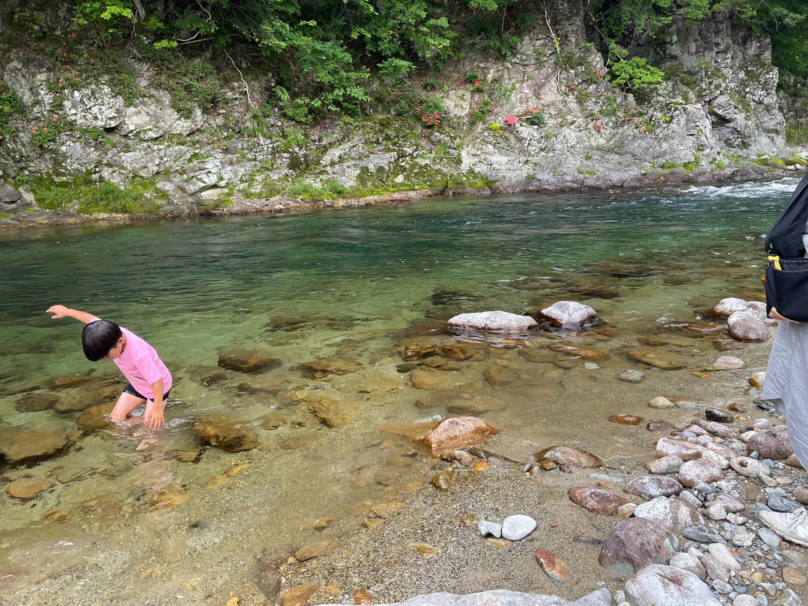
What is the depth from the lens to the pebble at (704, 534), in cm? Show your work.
Edges: (684, 529), (726, 540)
True span across the line of sight: about 20.4 cm
Apparent span = sqrt((726 - 684)^2 + (540 - 529)^2) = 43 px
Focal length: about 480 px
Depth = focal length * true span / apparent span = 480 * 20.4 / 43 = 227.7 cm
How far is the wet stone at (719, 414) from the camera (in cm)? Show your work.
Edges: (704, 412), (734, 419)
True span across the line of sight: about 22.1 cm
Apparent span = sqrt((734 - 704)^2 + (419 - 412)^2) = 31 px
Depth = focal length * true span / apparent span = 480 * 22.1 / 31 = 342.2 cm
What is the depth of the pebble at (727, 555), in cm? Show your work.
Edges: (711, 543), (740, 570)
True span across the line of sight: about 17.2 cm
Apparent span = sqrt((740 - 711)^2 + (570 - 543)^2) = 40 px
Depth = focal length * true span / apparent span = 480 * 17.2 / 40 = 206.4 cm
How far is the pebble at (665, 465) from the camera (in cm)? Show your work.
Edges: (648, 466), (684, 462)
True span across the line of sight: about 21.5 cm
Apparent span = sqrt((684 - 648)^2 + (466 - 462)^2) = 36 px
Depth = focal length * true span / apparent span = 480 * 21.5 / 36 = 286.7 cm
